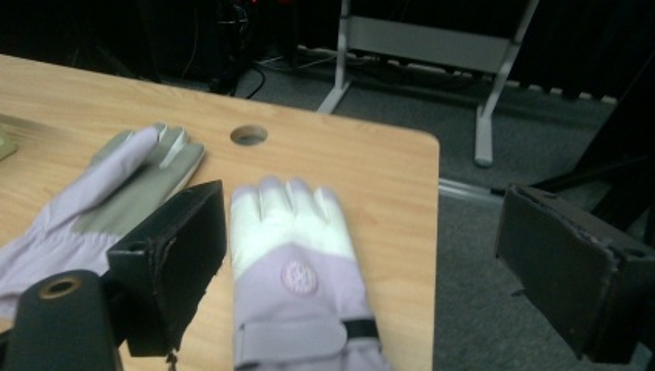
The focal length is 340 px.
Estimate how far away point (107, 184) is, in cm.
31.0
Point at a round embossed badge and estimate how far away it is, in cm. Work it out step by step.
Pixel: (298, 274)
Endpoints: (281, 277), (315, 277)
Apparent span = 315 - 281 = 34 px
Physical span ~ 2.6 cm
Depth = focal length * physical span / apparent span = 340 * 2.6 / 34 = 26.0 cm
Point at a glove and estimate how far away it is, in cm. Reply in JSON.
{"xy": [306, 328], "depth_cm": 22.4}
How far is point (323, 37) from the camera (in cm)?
204.7
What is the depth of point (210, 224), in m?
0.084
